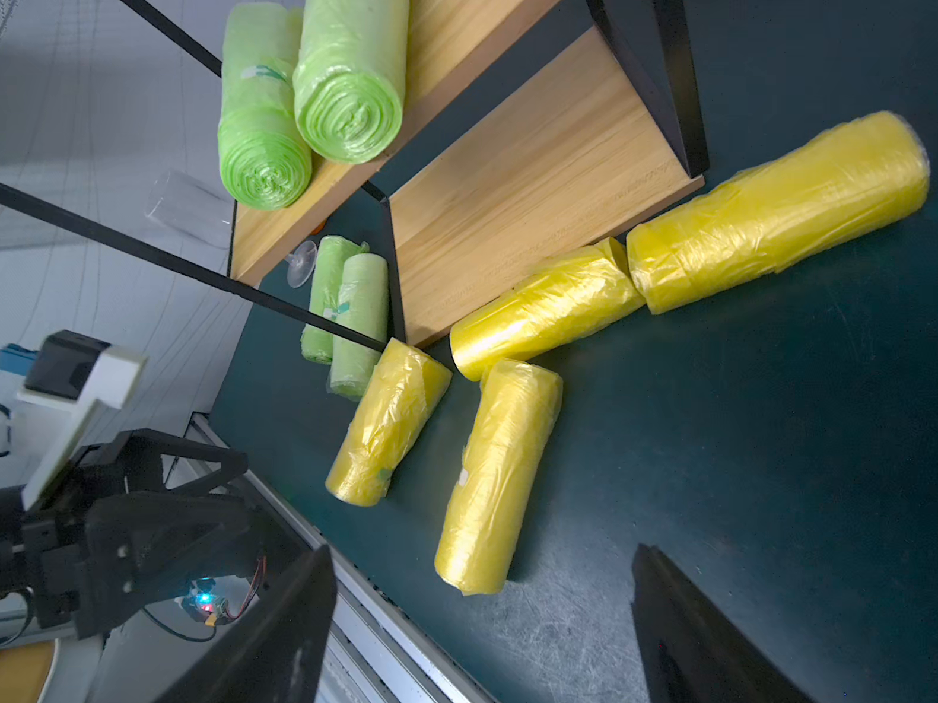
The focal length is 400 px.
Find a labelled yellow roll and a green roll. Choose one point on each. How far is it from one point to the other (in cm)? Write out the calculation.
Labelled yellow roll: pixel (409, 381), depth ≈ 33.1 cm
Green roll: pixel (350, 85), depth ≈ 18.4 cm
Offset across the image ≈ 13.9 cm
Depth offset = 33.1 − 18.4 = 14.7 cm
Straight-line distance = √(offset across the image² + depth offset²) = √(13.9² + 14.7²) = 20.2 cm
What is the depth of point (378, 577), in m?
0.35
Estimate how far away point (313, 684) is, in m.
0.09
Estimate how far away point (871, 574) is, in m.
0.19
